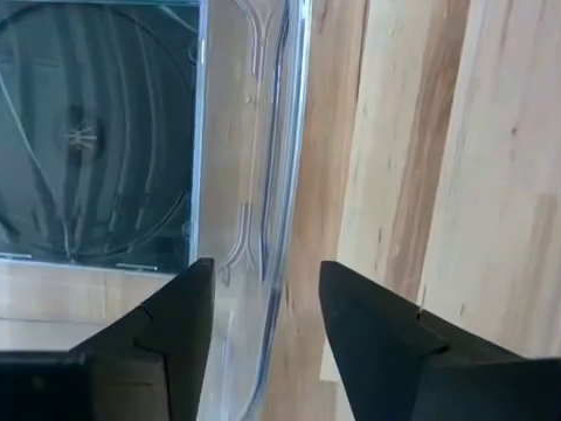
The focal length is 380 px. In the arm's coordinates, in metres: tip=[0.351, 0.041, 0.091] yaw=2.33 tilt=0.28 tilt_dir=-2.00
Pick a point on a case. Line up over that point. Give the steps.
Case: pixel (82, 124)
Where the gripper would land: (278, 236)
Error right in the image: about -0.097 m
Error up in the image: about 0.056 m
Image right, in the arm's axes = (cos(yaw), sin(yaw)) = (cos(2.33), sin(2.33)) = (-0.688, 0.725)
Image up, in the arm's axes = (-sin(yaw), cos(yaw)) = (-0.725, -0.688)
Move = error right * image right + error up * image up = -0.097 * (-0.688, 0.725) + 0.056 * (-0.725, -0.688) = (0.026, -0.109) m
New position = tip + move = (0.351, 0.041) + (0.026, -0.109) = (0.377, -0.068) m
Length of the move = sqrt(0.026^2 + (-0.109)^2) = 0.112 m
Already lined up (within 0.02 m)? 0.112 >= 0.02, so no
